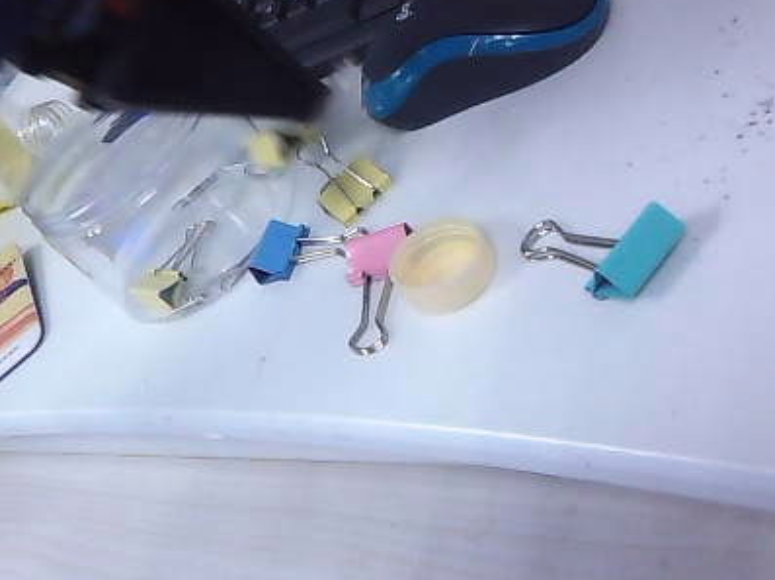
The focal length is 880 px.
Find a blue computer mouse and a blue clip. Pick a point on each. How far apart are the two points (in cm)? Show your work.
Blue computer mouse: at (490, 32), depth ≈ 32.1 cm
Blue clip: at (274, 262), depth ≈ 34.7 cm
Gap in the image plane ≈ 11.3 cm
Depth gap = 34.7 − 32.1 = 2.6 cm
Straight-line distance = √(gap in the image plane² + depth gap²) = √(11.3² + 2.6²) = 11.6 cm
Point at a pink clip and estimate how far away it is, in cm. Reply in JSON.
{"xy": [369, 252], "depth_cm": 31.3}
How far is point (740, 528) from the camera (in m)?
0.241
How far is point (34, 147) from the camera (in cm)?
56.5
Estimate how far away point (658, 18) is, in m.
0.313
